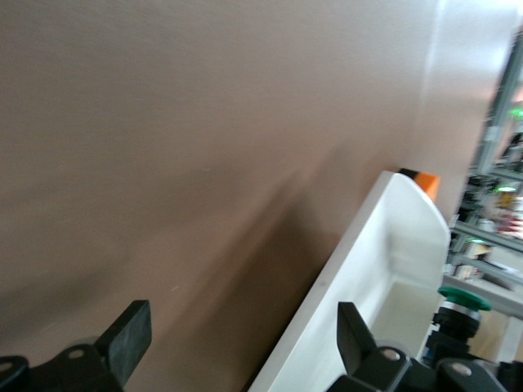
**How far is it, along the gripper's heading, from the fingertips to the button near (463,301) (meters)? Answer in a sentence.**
In the gripper's forward direction, the gap from the tips to the button near (463,301) measures 0.194 meters.

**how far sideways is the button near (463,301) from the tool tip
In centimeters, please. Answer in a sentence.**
The arm's lateral step to align the jaws with the button near (463,301) is 24.2 centimeters to the right.

